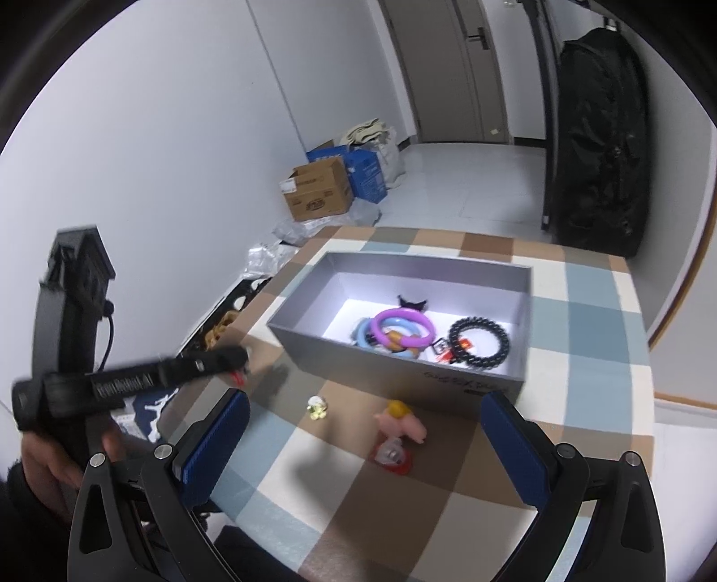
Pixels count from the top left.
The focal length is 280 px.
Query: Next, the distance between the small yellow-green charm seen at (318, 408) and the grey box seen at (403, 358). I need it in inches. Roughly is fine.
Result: approx. 4 inches
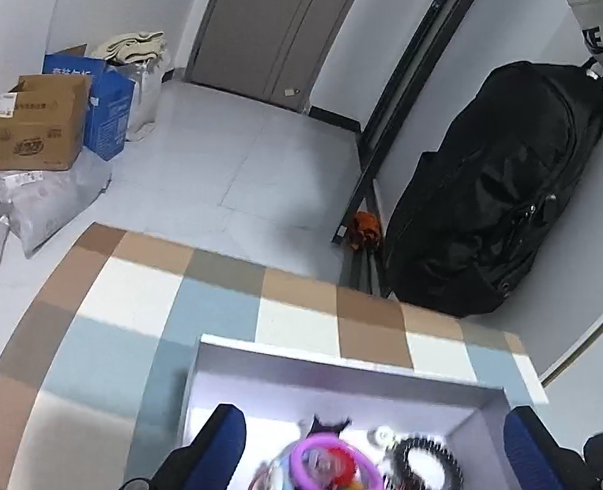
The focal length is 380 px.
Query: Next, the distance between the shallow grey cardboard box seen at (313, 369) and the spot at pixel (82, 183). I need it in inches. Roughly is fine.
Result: approx. 39 inches
